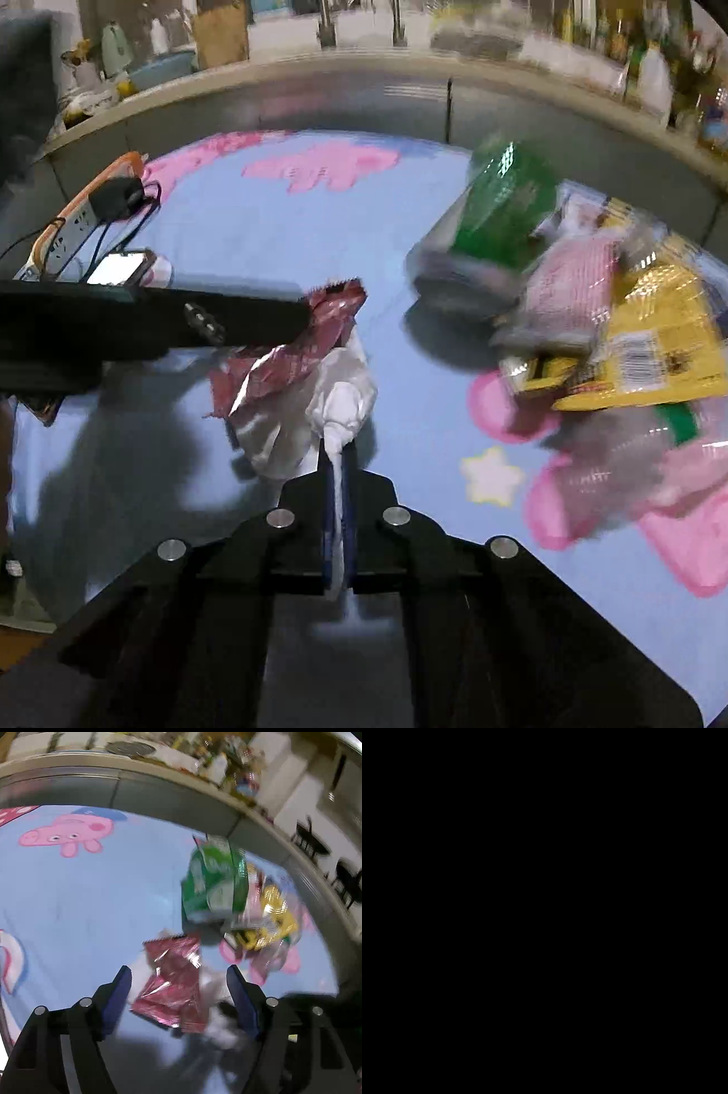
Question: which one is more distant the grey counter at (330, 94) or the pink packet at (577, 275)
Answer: The grey counter.

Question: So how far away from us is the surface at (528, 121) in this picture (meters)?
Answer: 0.489 m.

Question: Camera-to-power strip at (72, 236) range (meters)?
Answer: 0.276 m.

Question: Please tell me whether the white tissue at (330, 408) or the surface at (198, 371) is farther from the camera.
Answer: The surface at (198, 371).

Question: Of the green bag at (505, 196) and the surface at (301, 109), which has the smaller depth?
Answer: The green bag at (505, 196).

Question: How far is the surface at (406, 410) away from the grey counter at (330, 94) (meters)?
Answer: 0.652 m.

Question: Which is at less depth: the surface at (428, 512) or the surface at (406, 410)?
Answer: The surface at (428, 512).

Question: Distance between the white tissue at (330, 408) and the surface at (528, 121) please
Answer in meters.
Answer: 0.694 m.

